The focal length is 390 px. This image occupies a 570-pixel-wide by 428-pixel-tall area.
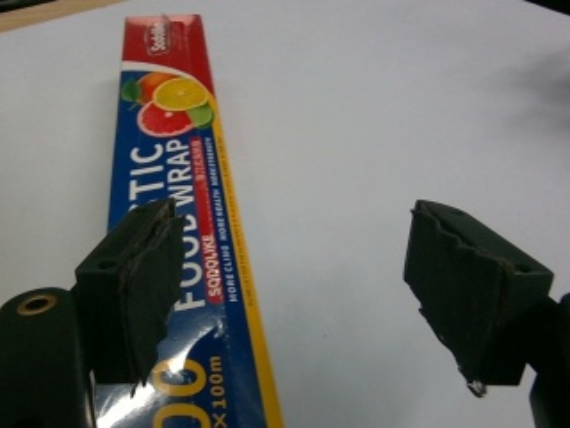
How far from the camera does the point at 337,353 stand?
0.568 ft

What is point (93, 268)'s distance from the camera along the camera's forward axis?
0.067 meters

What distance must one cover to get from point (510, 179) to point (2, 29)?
44.4cm

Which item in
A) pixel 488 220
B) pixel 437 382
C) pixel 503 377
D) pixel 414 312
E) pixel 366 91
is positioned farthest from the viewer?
pixel 366 91

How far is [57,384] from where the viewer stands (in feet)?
0.163

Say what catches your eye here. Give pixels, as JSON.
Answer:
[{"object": "box", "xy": [187, 205]}]

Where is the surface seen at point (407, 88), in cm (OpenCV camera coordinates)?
(10.0, -10.3, 32.5)

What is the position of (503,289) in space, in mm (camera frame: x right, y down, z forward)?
(38, 13, 71)

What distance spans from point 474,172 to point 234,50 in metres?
0.222

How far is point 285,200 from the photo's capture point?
0.231 metres

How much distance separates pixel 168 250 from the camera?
88mm

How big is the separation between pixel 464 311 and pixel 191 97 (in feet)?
0.605

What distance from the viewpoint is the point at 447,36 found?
1.299 feet

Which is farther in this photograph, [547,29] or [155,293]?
[547,29]

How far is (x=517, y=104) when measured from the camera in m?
0.322

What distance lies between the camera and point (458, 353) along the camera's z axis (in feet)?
0.268

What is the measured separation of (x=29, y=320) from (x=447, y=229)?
8.4 cm

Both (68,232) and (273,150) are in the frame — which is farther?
(273,150)
